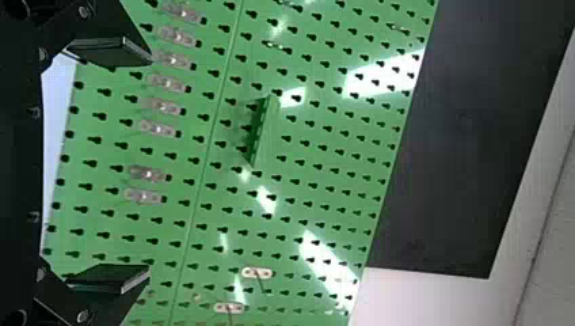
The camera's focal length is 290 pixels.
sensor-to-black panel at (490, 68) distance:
945 mm.
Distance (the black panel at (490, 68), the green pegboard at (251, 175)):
855 mm.
